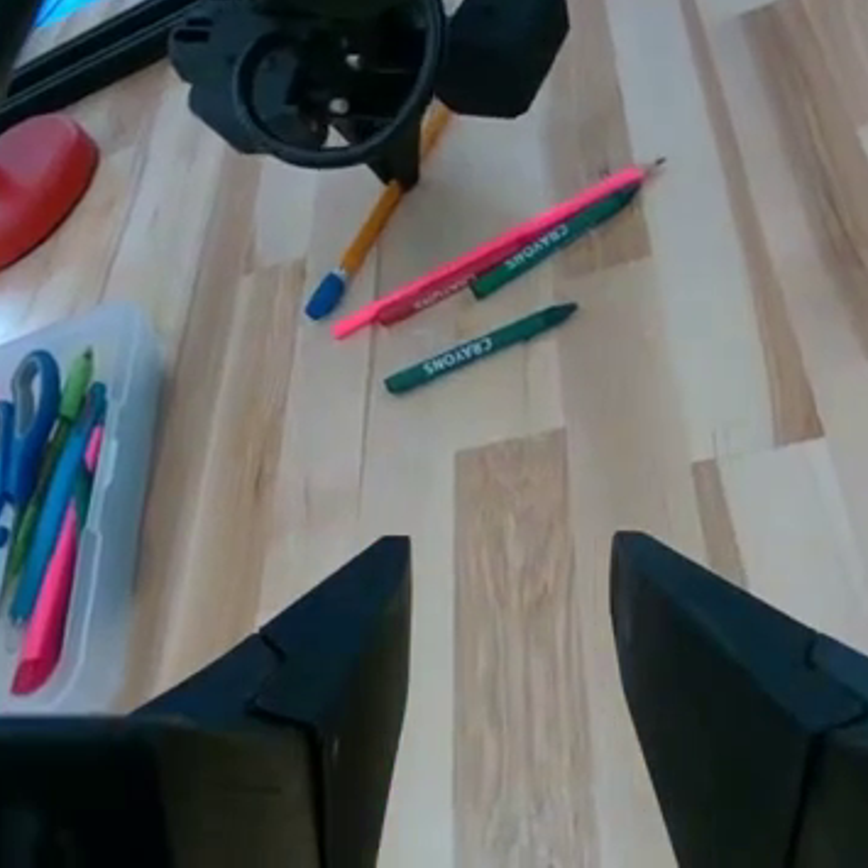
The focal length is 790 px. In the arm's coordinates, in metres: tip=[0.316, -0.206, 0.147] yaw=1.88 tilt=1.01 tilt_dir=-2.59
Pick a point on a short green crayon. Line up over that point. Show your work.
Short green crayon: pixel (480, 350)
Spot straight below the gripper: (679, 792)
Gap right in the image ~ -0.052 m
Gap up in the image ~ 0.178 m
Image right, in the arm's axes = (cos(yaw), sin(yaw)) = (cos(1.88), sin(1.88)) = (-0.304, 0.953)
Image up, in the arm's axes = (-sin(yaw), cos(yaw)) = (-0.953, -0.304)
Move = gap right * image right + gap up * image up = -0.052 * (-0.304, 0.953) + 0.178 * (-0.953, -0.304) = (-0.154, -0.104) m
New position = tip + move = (0.316, -0.206) + (-0.154, -0.104) = (0.162, -0.310) m
Distance to move = sqrt((-0.154)**2 + (-0.104)**2) = 0.186 m
Lined up before the move (within 0.02 m)? 0.186 >= 0.02, so no
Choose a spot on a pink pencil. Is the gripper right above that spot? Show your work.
Pink pencil: pixel (500, 245)
Spot straight below the gripper: (679, 792)
Gap right in the image ~ -0.040 m
Gap up in the image ~ 0.234 m
Image right, in the arm's axes = (cos(yaw), sin(yaw)) = (cos(1.88), sin(1.88)) = (-0.304, 0.953)
Image up, in the arm's axes = (-sin(yaw), cos(yaw)) = (-0.953, -0.304)
Move = gap right * image right + gap up * image up = -0.040 * (-0.304, 0.953) + 0.234 * (-0.953, -0.304) = (-0.211, -0.109) m
New position = tip + move = (0.316, -0.206) + (-0.211, -0.109) = (0.105, -0.315) m
Distance to move = sqrt((-0.211)**2 + (-0.109)**2) = 0.237 m
Lined up (within 0.02 m)? 0.237 >= 0.02, so no
